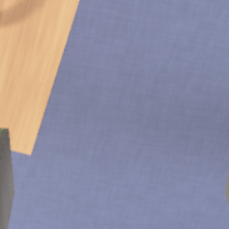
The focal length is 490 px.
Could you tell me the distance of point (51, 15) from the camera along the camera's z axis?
1.029 ft

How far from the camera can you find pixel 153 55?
1.092 feet

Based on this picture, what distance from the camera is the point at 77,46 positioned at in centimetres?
32.7

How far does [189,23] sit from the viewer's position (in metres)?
0.32

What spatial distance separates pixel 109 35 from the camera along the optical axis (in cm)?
32.4

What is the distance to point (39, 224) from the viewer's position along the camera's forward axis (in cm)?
41.1
